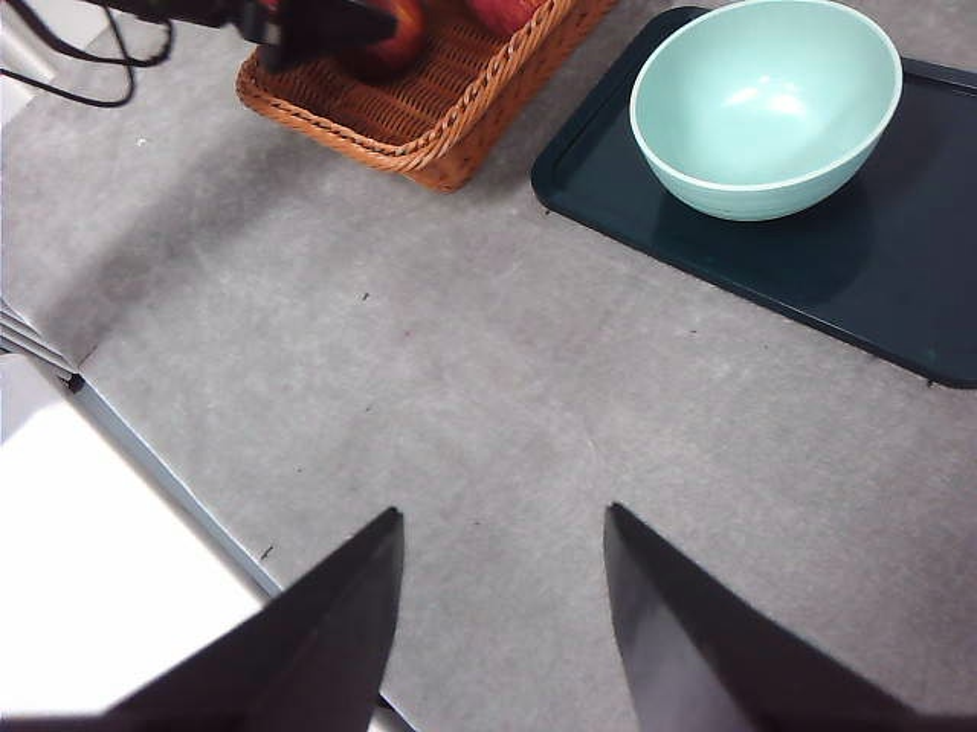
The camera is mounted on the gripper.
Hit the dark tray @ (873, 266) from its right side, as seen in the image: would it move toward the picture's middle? yes
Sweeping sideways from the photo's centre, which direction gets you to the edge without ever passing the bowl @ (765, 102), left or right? left
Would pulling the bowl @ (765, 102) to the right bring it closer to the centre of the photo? no
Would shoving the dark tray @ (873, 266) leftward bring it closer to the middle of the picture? yes
